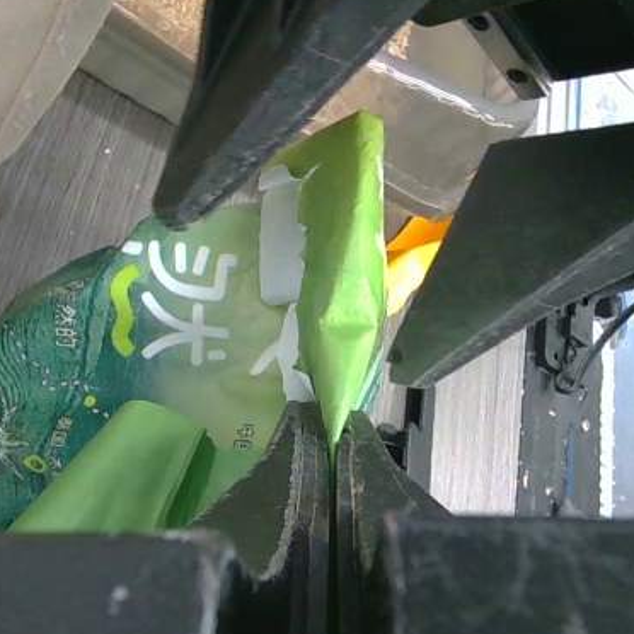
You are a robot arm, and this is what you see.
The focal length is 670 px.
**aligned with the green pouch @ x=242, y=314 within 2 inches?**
yes

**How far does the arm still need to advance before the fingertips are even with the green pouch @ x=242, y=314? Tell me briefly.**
The axial distance from the jaws to the green pouch @ x=242, y=314 is 1 inch.

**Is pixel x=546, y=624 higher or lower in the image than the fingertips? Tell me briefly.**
Pixel x=546, y=624 is lower in the image.

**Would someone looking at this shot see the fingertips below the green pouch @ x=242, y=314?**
Yes.

